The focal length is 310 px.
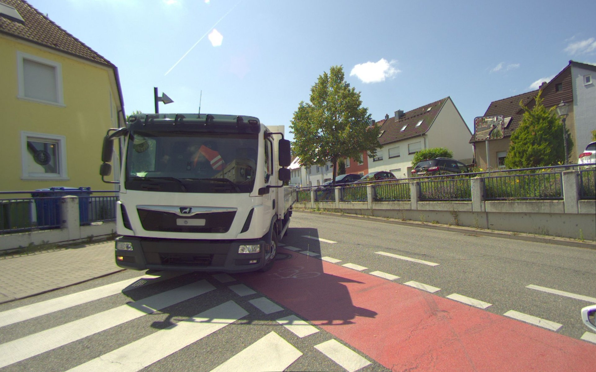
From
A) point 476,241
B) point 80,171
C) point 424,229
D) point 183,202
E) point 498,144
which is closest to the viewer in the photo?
point 183,202

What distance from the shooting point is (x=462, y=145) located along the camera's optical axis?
4123 centimetres

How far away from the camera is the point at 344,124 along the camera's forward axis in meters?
19.9

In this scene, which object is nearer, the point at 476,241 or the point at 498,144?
the point at 476,241

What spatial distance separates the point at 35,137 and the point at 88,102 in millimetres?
2637

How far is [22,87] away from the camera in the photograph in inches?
478

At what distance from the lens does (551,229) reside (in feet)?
29.9

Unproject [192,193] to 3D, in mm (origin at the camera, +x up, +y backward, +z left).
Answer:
(-77, -4586, 1613)

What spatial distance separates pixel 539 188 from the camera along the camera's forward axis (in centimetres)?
943

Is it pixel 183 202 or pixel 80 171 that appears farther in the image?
pixel 80 171

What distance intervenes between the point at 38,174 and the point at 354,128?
1595 centimetres

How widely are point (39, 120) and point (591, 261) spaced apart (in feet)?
59.5

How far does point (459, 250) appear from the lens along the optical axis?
23.9 feet

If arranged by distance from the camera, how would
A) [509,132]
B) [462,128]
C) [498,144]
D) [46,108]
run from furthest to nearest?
[462,128], [498,144], [509,132], [46,108]

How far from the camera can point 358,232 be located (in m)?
9.92

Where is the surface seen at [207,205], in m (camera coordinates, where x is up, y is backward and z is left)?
(-0.25, -4.64, 1.41)

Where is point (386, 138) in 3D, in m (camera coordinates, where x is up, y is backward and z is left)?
(6.80, -43.48, -12.21)

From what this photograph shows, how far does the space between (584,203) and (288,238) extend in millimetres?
8236

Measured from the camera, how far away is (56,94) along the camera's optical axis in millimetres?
13001

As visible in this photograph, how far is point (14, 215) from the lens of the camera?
770 centimetres

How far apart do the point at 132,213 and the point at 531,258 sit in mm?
7888

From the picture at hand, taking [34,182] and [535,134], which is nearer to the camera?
[34,182]

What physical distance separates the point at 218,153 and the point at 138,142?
4.90 ft
